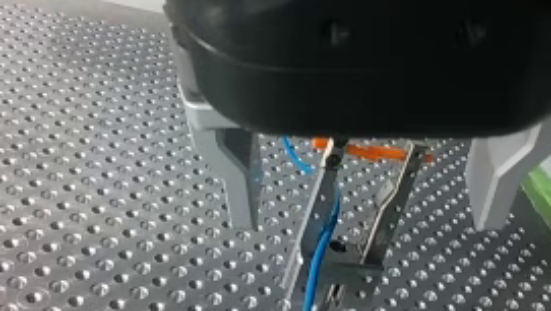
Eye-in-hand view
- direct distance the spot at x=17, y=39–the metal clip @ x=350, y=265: 47.8 cm
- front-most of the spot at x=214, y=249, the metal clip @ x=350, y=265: the metal clip @ x=350, y=265
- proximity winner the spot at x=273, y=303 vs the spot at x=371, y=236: the spot at x=371, y=236
